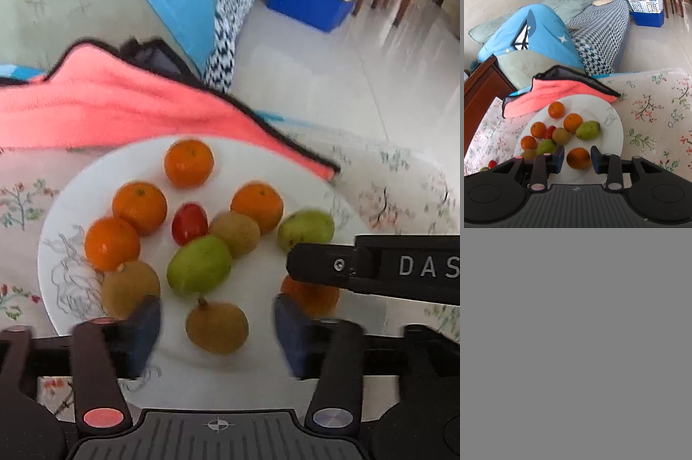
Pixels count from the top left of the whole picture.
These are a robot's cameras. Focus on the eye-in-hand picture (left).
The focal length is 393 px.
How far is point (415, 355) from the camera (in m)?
0.077
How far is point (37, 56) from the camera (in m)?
0.356
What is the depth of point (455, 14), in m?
2.607
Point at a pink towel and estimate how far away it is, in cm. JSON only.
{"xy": [93, 110], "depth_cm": 27.8}
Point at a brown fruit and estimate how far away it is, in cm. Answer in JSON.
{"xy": [217, 327], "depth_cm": 17.9}
